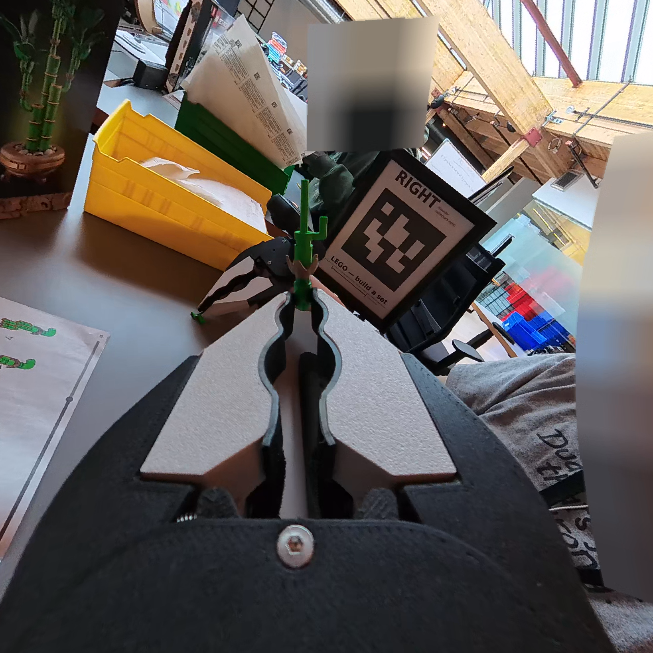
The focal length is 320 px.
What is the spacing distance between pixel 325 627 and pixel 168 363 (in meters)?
0.351

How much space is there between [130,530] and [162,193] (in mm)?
456

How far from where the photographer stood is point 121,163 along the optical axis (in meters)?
0.374

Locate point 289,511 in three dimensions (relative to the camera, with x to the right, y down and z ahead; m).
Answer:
(-0.039, 0.188, 0.329)

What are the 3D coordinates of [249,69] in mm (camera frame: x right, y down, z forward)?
(-153, -506, 616)

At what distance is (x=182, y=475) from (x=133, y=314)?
0.355 metres

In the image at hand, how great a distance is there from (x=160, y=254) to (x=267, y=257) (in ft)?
0.539

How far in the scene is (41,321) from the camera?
283mm

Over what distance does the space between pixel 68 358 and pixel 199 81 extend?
2.132ft

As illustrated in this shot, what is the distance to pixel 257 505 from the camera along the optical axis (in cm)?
30.5

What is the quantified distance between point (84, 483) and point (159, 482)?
0.014 metres

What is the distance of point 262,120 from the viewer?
2.248 feet

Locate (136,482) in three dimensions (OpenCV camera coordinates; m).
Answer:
(-0.037, 0.031, 0.061)

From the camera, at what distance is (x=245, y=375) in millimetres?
87

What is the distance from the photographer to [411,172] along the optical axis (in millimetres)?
603

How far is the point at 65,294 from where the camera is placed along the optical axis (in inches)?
12.44

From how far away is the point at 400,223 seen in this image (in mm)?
647

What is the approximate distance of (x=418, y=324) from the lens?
5.513 ft
